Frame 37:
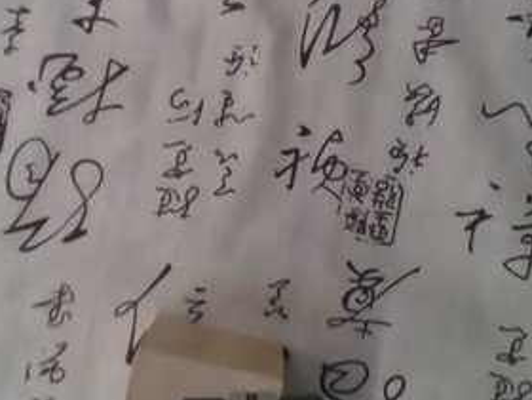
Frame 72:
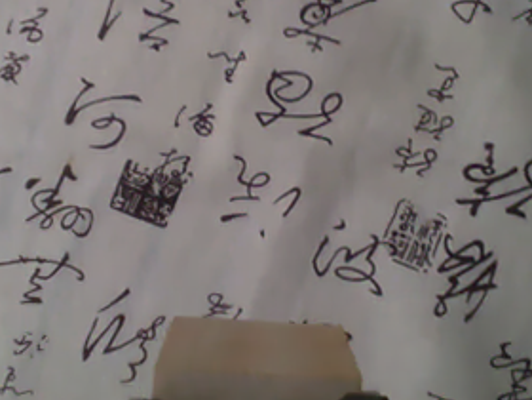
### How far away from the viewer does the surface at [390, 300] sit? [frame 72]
Around 44.2 centimetres.

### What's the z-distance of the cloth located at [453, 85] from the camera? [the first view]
The cloth located at [453, 85] sits about 38.1 centimetres away.

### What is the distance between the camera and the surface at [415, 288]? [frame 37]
Its depth is about 38.9 centimetres.

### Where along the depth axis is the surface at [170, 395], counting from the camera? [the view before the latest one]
About 33.3 centimetres.

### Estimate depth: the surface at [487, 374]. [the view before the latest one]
39.1 centimetres.

